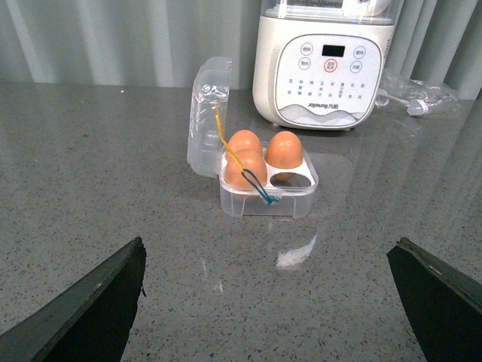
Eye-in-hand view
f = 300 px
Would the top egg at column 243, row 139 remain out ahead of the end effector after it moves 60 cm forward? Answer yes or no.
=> No
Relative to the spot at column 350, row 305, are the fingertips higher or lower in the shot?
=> Higher
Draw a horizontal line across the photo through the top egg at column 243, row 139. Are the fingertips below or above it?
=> Below
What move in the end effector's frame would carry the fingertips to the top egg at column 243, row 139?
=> Left: 0.5 cm / down: 5.1 cm / forward: 23.1 cm
